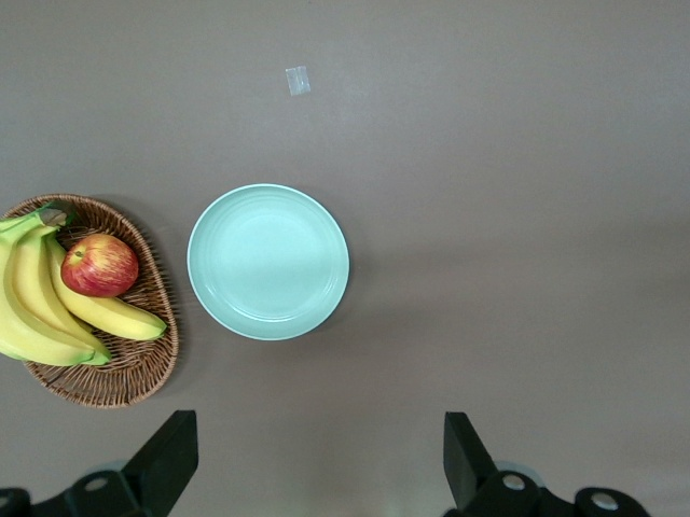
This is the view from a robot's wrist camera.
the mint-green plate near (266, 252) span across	0.197 m
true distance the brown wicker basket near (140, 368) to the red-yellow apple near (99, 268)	0.163 m
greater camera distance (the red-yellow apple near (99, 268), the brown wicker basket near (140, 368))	the brown wicker basket
